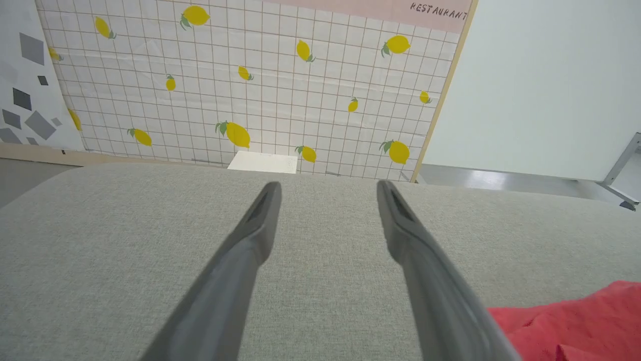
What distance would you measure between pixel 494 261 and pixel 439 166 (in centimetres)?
98.2

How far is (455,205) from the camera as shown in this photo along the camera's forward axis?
0.365m

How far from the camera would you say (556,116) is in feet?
3.392

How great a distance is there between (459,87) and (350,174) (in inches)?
22.10

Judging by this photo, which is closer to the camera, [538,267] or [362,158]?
[538,267]

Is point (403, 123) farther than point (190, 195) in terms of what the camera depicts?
Yes

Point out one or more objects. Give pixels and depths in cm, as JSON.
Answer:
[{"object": "garment", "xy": [576, 326], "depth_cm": 19.7}]

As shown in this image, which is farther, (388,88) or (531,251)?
(388,88)

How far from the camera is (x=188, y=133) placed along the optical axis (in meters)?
0.863

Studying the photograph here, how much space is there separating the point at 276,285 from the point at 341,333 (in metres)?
0.067

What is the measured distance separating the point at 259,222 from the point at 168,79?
2.887 feet

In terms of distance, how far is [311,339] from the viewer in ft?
0.587

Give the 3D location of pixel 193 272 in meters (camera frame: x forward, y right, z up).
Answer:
(0.216, -0.113, -0.092)

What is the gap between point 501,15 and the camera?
2.761 feet

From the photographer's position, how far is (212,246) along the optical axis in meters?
0.244

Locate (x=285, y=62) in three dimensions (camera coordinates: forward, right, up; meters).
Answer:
(0.750, -0.104, 0.334)

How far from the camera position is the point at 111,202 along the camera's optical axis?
0.948ft

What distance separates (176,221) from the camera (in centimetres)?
26.9
